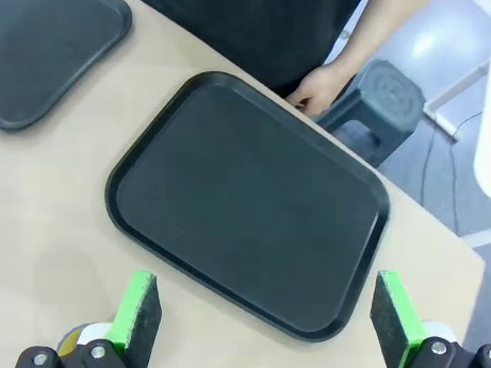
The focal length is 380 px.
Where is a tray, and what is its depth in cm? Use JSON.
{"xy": [243, 198], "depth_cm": 48.5}
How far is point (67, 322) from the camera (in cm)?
36.5
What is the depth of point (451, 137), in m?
1.962
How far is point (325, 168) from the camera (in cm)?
54.5
